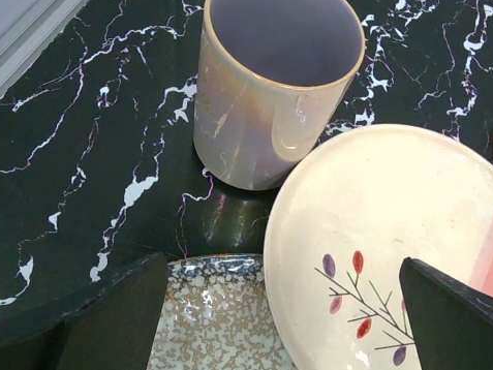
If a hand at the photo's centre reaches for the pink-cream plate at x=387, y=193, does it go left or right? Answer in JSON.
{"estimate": "right"}

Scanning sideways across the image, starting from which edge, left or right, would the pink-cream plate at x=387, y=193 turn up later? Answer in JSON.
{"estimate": "left"}

